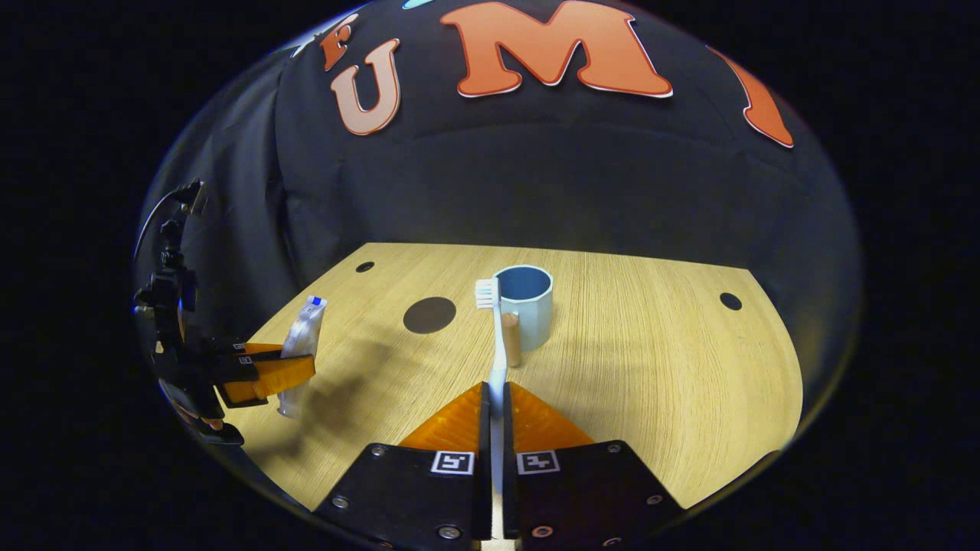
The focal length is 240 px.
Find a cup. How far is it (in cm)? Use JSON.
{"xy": [525, 280], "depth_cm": 32.2}
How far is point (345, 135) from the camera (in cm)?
44.8
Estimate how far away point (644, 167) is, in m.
0.308
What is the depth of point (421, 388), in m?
0.293
